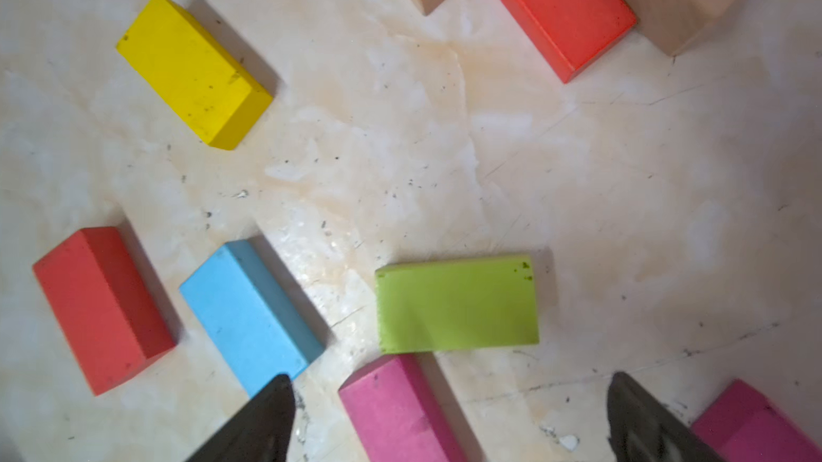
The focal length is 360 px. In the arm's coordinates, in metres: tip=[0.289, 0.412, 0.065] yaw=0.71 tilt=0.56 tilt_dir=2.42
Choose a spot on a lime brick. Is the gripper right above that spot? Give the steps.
Lime brick: pixel (464, 304)
Spot straight below the gripper: (455, 352)
Error right in the image ≈ 0.004 m
Error up in the image ≈ 0.017 m
Image right, in the arm's axes = (cos(yaw), sin(yaw)) = (cos(0.71), sin(0.71)) = (0.758, 0.652)
Image up, in the arm's axes = (-sin(yaw), cos(yaw)) = (-0.652, 0.758)
Move = error right × image right + error up × image up = 0.004 × (0.758, 0.652) + 0.017 × (-0.652, 0.758) = (-0.008, 0.015) m
Target = tip + move = (0.289, 0.412) + (-0.008, 0.015) = (0.281, 0.427) m
Distance to move = √((-0.008)² + 0.015²) = 0.017 m
Lined up (within 0.02 m)? 0.017 < 0.02, so yes
